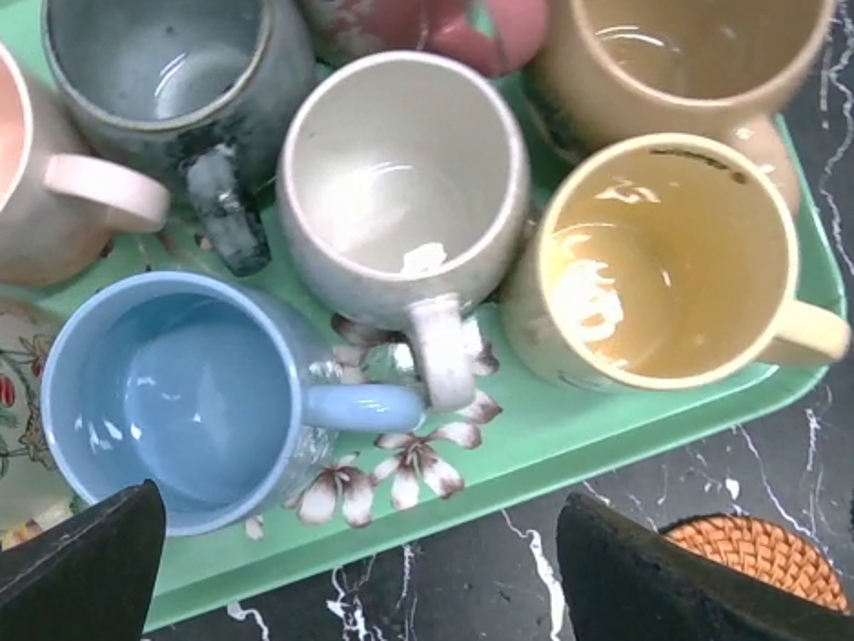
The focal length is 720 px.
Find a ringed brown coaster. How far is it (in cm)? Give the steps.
Position in the image: (751, 547)
Edges: (688, 520), (840, 582)
Size in pixels = √((840 - 688)² + (582 - 520)²) = 164 px
Actual size ≈ 7.1 cm
Distance = focal length × actual size / size in pixels = 720 × 7.1 / 164 = 31.2 cm
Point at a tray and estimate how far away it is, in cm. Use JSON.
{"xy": [532, 437], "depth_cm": 31.9}
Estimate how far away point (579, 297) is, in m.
0.309
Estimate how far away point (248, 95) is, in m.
0.241
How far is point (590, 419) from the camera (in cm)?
31.7
